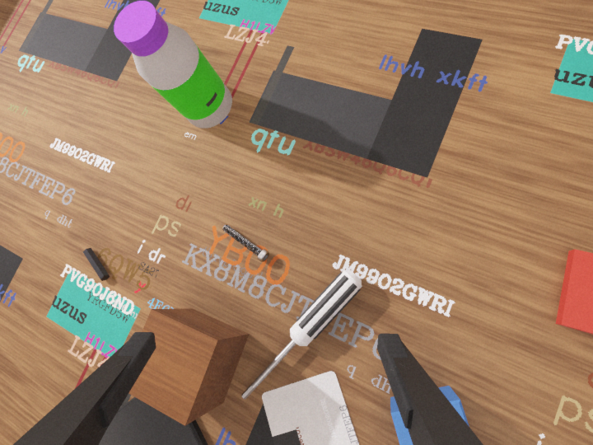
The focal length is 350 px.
If I drew a straight line from the bolt @ (246, 243) to the cube @ (189, 363), how long would it be, in cm?
Roughly 9.1 centimetres in a straight line.
How far back from the lens is the cube @ (189, 363), in cm?
It's roughly 20.8 centimetres from the lens.
Who's closer to the camera, the spot at (43, 105) or the spot at (318, 127)?
The spot at (318, 127) is nearer.
Please identify which of the screwdriver @ (315, 318) and the spot at (240, 177) is nearest the camera.
The screwdriver @ (315, 318) is closer.
the spot at (123, 362) further from lens than the bottle @ (173, 65)
no
Could you estimate how far the bolt @ (246, 243) is from the camera, in cm?
I'd say 26.2 centimetres.
For this image, determine the depth of the spot at (179, 109). Measure in cm.
Roughly 27.6 centimetres.
Estimate the distance between the camera and the spot at (131, 34). Measure in cm.
21.6 centimetres or so.
